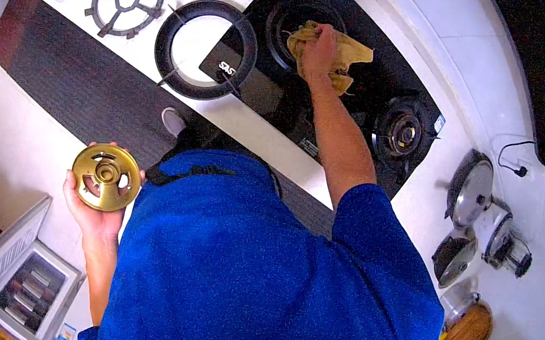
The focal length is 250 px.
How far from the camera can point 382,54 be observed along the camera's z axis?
650 millimetres

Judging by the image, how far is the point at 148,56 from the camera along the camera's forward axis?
1.718 ft

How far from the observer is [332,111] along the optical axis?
47.4cm

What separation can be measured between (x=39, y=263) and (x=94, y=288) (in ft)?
5.896

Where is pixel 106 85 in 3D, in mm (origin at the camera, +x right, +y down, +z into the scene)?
(-915, -457, 1127)

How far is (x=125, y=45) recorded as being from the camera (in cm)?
50.0

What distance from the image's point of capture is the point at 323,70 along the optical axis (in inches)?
20.40

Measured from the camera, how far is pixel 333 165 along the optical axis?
1.426 feet

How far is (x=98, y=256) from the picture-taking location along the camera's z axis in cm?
33.2

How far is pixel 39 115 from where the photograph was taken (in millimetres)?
1082

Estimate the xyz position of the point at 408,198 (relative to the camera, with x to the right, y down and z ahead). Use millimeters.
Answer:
(546, 123, 905)

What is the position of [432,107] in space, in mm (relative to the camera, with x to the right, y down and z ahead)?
(563, -194, 730)

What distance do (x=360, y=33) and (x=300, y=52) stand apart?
225 mm

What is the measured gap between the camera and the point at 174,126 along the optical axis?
1310mm
